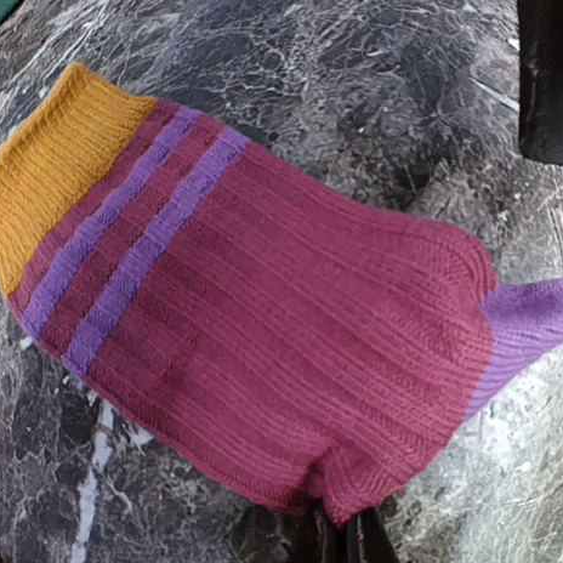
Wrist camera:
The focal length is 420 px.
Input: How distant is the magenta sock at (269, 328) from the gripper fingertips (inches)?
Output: 1.9 inches
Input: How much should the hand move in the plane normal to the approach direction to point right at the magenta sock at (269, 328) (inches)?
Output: left: 0.7 inches, up: 1.4 inches
